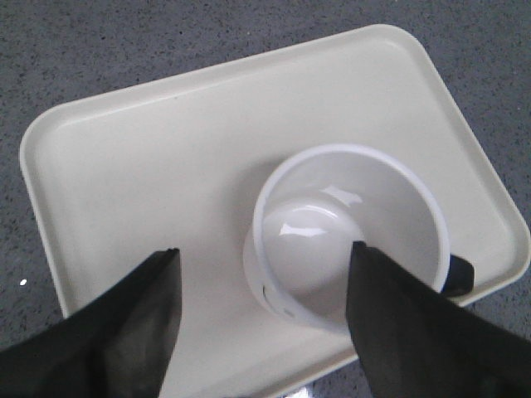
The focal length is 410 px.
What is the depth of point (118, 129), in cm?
27.7
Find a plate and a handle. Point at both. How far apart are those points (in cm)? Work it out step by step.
Plate: pixel (148, 166), depth ≈ 27.3 cm
Handle: pixel (457, 275), depth ≈ 26.8 cm
Difference across the image ≈ 21.6 cm
Depth difference = 27.3 - 26.8 = 0.5 cm
Distance = √(difference across the image² + depth difference²) = √(21.6² + 0.5²) = 21.6 cm
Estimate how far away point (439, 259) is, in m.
0.195
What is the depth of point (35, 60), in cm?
28.6
